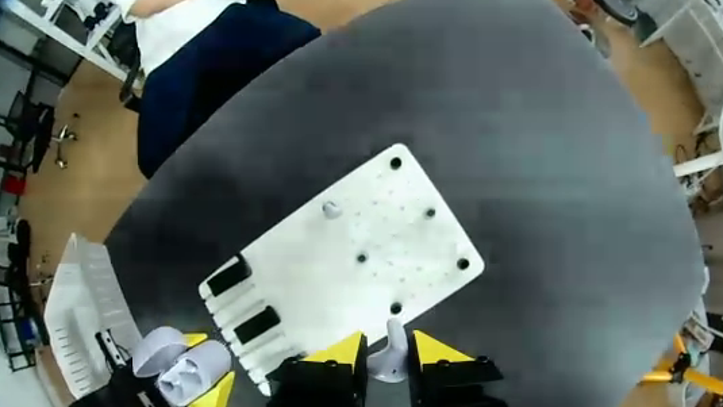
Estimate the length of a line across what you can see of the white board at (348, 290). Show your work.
Real size ≈ 15.8 cm
Edge pixels: (296, 212), (380, 338)
Size in the image = √((380 - 296)² + (338 - 212)²) = 151 px
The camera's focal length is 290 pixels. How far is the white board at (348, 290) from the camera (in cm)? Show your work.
Distance from the camera = focal length · real size / size in the image = 290 · 15.8 / 151 = 30.3 cm
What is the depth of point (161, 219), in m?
0.296
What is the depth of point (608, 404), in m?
0.281
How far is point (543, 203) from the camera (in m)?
0.293
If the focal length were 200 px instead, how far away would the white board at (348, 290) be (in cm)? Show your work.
Distance from the camera = focal length · real size / size in the image = 200 · 15.8 / 151 = 20.9 cm
